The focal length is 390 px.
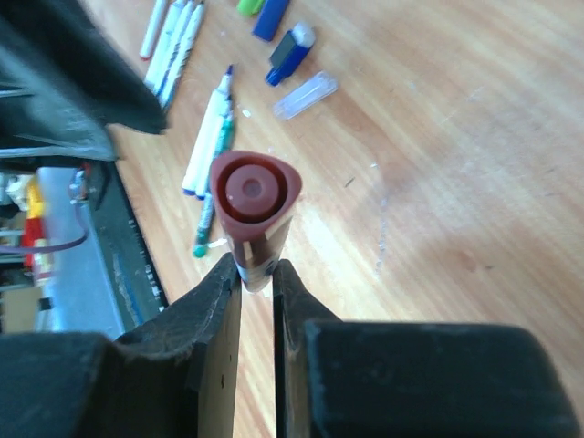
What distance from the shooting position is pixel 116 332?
51.1cm

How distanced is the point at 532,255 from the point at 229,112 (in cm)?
21.1

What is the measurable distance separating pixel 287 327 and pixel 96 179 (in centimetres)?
52.8

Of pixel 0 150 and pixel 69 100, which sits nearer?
pixel 69 100

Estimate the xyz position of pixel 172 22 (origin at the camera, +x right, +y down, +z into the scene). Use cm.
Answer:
(-10.4, -17.1, 33.2)

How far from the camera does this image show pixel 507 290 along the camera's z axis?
0.155m

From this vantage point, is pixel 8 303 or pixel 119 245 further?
pixel 8 303

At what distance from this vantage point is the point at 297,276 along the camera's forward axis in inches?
4.71

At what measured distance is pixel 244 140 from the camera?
0.278 meters

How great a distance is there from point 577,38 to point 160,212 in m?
0.349

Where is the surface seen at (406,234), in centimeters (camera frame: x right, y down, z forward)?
(5.3, 0.7, 18.6)

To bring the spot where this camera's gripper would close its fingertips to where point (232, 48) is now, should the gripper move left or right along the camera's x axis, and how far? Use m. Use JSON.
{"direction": "left", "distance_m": 0.031}

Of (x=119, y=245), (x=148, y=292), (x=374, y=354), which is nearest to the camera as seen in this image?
(x=374, y=354)

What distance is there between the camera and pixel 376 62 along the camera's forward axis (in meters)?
0.193

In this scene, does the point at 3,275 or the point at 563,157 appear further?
the point at 3,275

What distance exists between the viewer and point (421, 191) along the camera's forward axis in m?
0.179

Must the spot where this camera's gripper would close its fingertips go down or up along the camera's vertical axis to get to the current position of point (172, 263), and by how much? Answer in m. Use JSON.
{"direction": "down", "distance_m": 0.026}

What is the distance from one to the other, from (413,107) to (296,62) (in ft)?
0.272

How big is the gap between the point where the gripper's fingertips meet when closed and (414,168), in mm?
86

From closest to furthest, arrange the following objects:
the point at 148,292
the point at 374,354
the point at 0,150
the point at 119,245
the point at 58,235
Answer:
the point at 374,354 → the point at 0,150 → the point at 148,292 → the point at 119,245 → the point at 58,235

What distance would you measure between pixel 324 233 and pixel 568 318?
0.387 ft

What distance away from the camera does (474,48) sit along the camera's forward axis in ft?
0.520

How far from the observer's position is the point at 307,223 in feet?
0.772

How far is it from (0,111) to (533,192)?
205 millimetres

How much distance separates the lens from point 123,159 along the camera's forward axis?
1.516 ft

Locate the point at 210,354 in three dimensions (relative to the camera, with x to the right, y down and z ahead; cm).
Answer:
(-1.6, 2.6, 7.4)

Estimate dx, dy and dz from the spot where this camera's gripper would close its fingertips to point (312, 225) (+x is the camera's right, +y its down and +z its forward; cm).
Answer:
(2.5, -1.3, 8.3)
